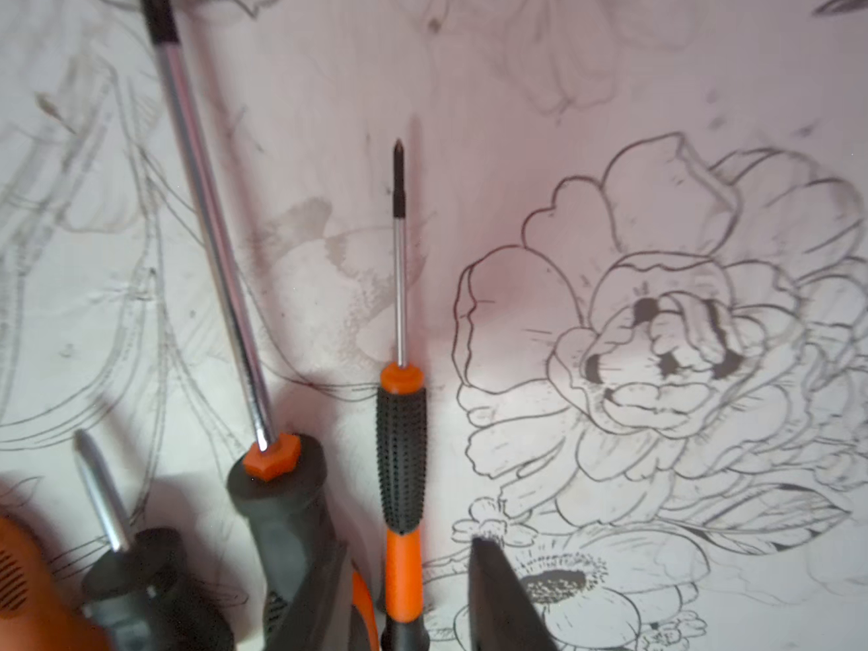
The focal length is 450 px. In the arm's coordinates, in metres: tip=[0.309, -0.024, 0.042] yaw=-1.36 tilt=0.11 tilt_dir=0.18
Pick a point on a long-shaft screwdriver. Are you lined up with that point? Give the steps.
Long-shaft screwdriver: pixel (400, 394)
Where the gripper would land: (412, 487)
Gap right in the picture ≈ -0.003 m
Gap up in the picture ≈ 0.025 m
Picture right, in the arm's axes = (cos(yaw), sin(yaw)) = (cos(-1.36), sin(-1.36)) = (0.209, -0.978)
Picture up, in the arm's axes = (-sin(yaw), cos(yaw)) = (0.978, 0.209)
Move = gap right × picture right + gap up × picture up = -0.003 × (0.209, -0.978) + 0.025 × (0.978, 0.209) = (0.024, 0.008) m
New position = tip + move = (0.309, -0.024) + (0.024, 0.008) = (0.333, -0.016) m
Distance to move = √(0.024² + 0.008²) = 0.025 m
Lined up (within 0.02 m)? 0.025 ≥ 0.02, so no
